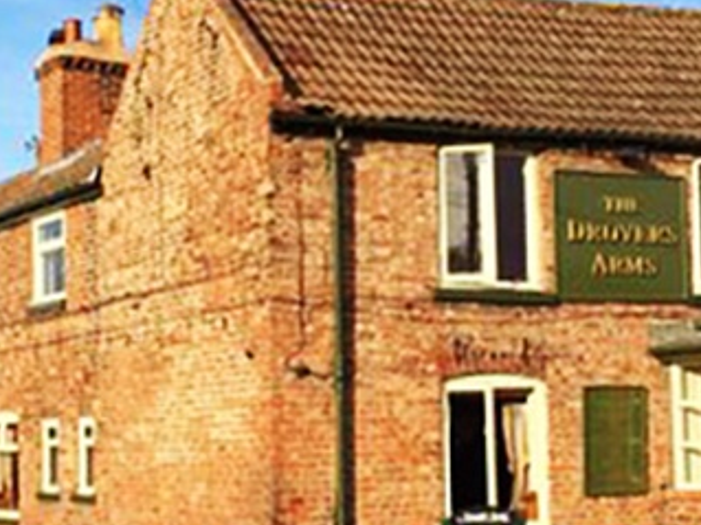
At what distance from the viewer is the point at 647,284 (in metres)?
19.6

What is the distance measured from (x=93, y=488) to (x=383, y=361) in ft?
19.2

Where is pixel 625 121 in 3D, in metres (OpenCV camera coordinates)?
(3.33, -1.70, 19.72)

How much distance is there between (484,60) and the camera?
20.5 meters

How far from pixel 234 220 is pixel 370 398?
2592mm

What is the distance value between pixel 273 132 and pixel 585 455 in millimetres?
5225

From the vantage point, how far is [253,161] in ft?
59.7

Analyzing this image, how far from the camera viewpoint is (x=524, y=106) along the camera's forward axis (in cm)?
1948

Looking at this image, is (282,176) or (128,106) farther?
(128,106)

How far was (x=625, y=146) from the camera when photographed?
19666mm

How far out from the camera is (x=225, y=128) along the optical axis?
18892 millimetres

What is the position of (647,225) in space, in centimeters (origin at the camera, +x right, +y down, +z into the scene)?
(359, -45, 1967)

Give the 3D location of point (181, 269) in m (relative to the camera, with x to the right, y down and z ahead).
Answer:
(-2.08, 0.08, 19.95)

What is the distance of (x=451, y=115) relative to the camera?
18699 millimetres

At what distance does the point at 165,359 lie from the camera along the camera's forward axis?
20104 mm

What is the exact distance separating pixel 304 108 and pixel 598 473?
17.9ft

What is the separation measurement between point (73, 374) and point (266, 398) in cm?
603

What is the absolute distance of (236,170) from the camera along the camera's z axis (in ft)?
61.1

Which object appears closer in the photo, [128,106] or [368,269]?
[368,269]

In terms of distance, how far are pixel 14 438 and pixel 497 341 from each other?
9.56 meters
